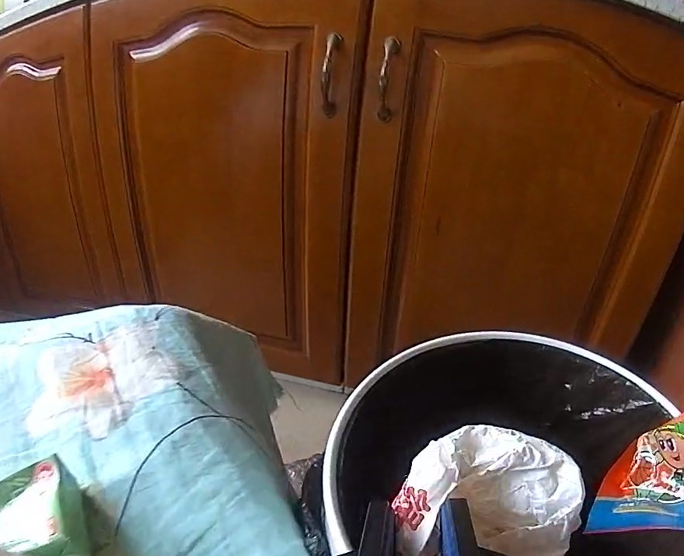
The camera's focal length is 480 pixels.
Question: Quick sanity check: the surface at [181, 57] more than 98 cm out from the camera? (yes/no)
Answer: No.

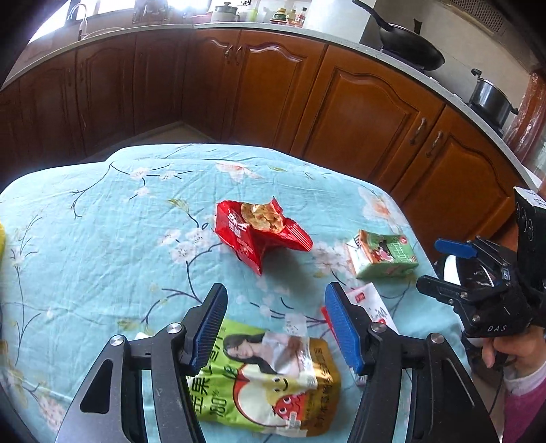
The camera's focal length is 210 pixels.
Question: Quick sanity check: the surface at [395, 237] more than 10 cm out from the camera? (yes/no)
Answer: Yes.

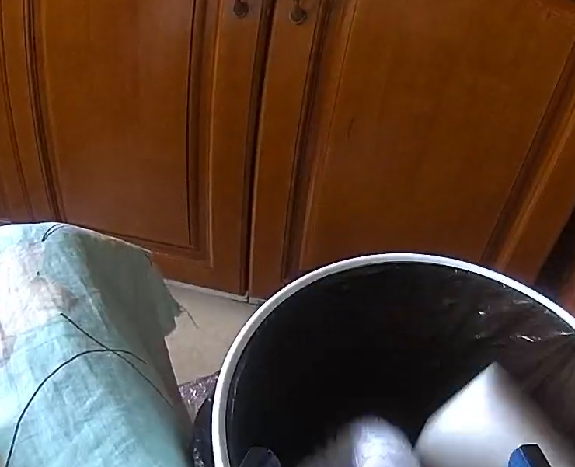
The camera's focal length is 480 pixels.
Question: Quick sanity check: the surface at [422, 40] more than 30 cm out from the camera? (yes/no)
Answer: Yes.

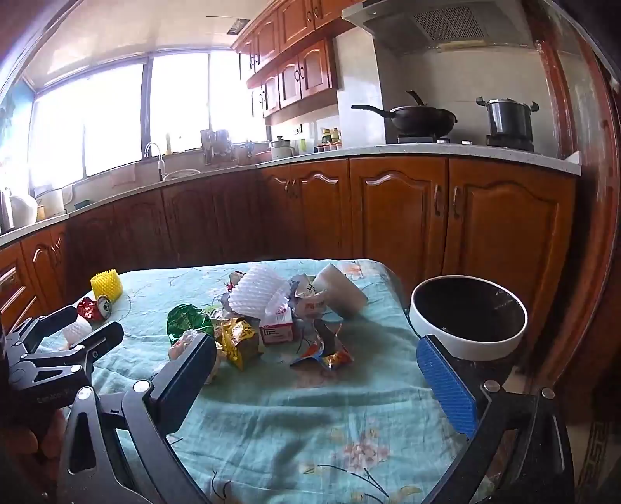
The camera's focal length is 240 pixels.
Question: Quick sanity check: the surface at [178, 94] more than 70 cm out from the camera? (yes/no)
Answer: Yes.

